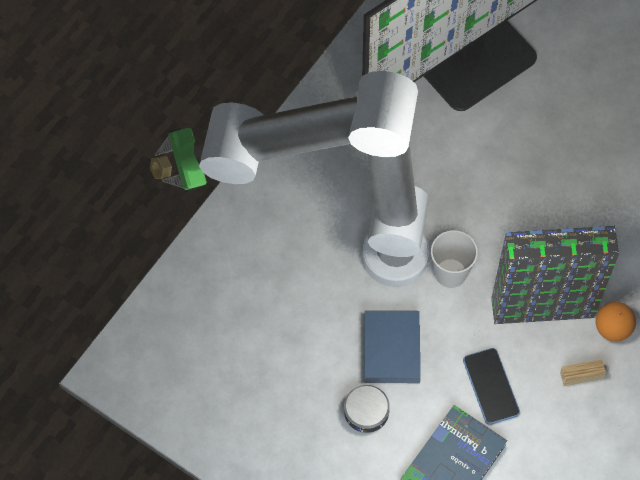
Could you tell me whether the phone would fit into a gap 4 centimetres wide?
No
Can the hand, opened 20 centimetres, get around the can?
Yes
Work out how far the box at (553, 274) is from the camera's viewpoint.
289 centimetres
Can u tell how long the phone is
14 centimetres
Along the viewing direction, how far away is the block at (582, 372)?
302 centimetres
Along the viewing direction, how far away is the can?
299 centimetres
